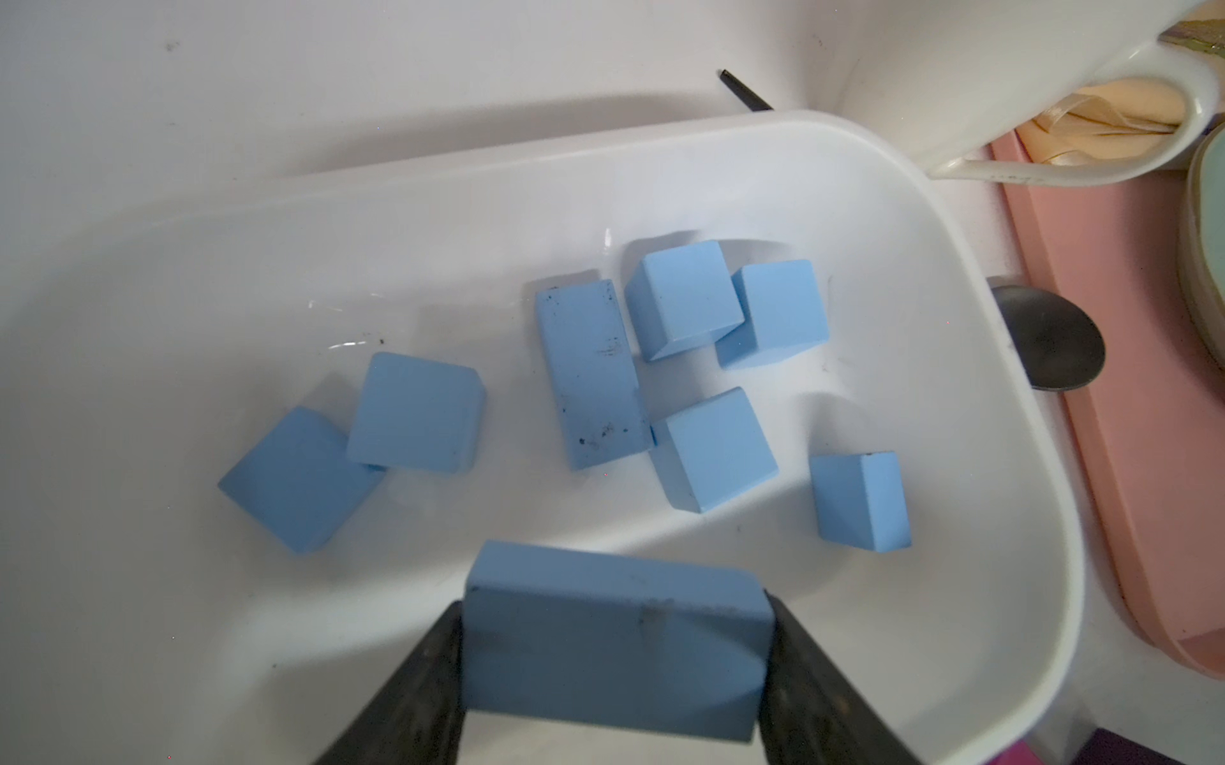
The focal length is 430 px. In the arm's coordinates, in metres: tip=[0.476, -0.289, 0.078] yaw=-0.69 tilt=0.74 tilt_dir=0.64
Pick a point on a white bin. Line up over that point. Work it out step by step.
White bin: pixel (994, 464)
Spot straight below the gripper: (610, 616)
Offset right in the picture ≈ 0.121 m
Offset up in the picture ≈ 0.032 m
Picture right, in the arm's axes = (cos(yaw), sin(yaw)) = (cos(-0.69), sin(-0.69)) = (0.771, -0.637)
Picture up, in the arm's axes = (-sin(yaw), cos(yaw)) = (0.637, 0.771)
Move = offset right × picture right + offset up × picture up = 0.121 × (0.771, -0.637) + 0.032 × (0.637, 0.771) = (0.114, -0.052) m
New position = tip + move = (0.476, -0.289) + (0.114, -0.052) = (0.590, -0.341) m
Distance to move = √(0.114² + (-0.052)²) = 0.125 m
Lined up already (within 0.02 m)? 0.125 ≥ 0.02, so no
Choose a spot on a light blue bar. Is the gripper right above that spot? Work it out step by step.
Light blue bar: pixel (613, 662)
Spot straight below the gripper: (610, 616)
Offset right in the picture ≈ -0.001 m
Offset up in the picture ≈ -0.005 m
Picture right, in the arm's axes = (cos(yaw), sin(yaw)) = (cos(-0.69), sin(-0.69)) = (0.771, -0.637)
Picture up, in the arm's axes = (-sin(yaw), cos(yaw)) = (0.637, 0.771)
Move = offset right × picture right + offset up × picture up = -0.001 × (0.771, -0.637) + (-0.005) × (0.637, 0.771) = (-0.004, -0.003) m
New position = tip + move = (0.476, -0.289) + (-0.004, -0.003) = (0.472, -0.292) m
Distance to move = √((-0.004)² + (-0.003)²) = 0.005 m
Lined up (within 0.02 m)? 0.005 < 0.02, so yes
